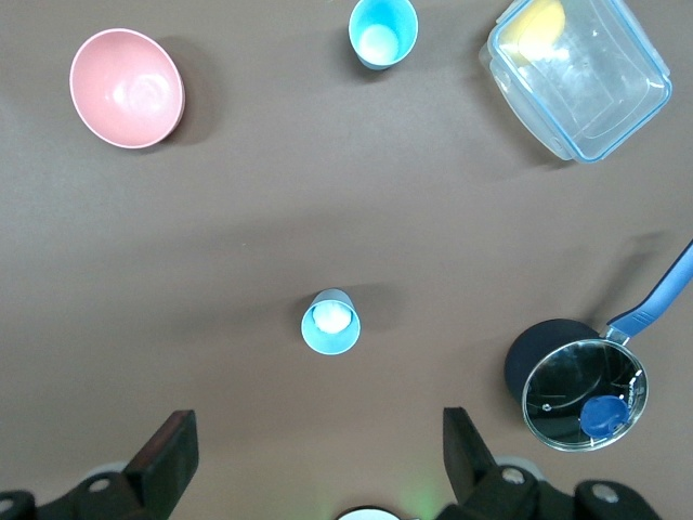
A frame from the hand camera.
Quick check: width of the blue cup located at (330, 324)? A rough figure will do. 8 centimetres
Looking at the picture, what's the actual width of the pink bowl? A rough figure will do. 13 centimetres
